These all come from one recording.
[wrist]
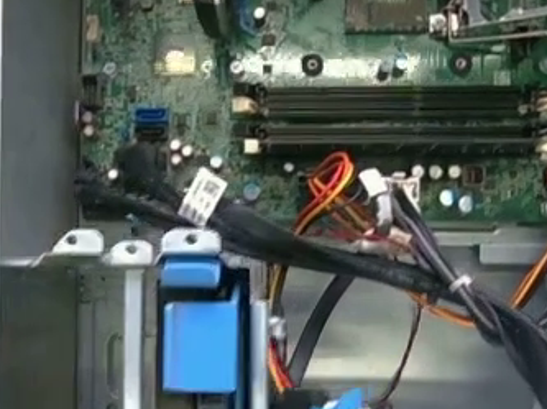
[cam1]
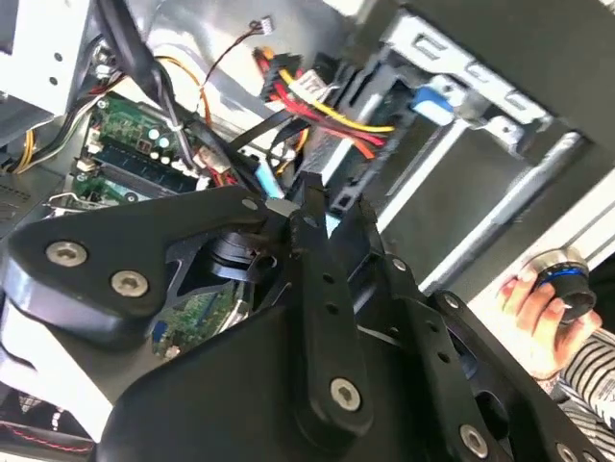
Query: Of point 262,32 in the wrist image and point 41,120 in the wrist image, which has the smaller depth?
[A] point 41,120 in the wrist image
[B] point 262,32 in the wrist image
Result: A
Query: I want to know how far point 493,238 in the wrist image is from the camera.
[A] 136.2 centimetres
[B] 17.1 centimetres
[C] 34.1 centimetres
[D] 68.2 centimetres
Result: C
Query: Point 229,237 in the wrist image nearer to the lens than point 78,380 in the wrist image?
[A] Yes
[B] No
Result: A
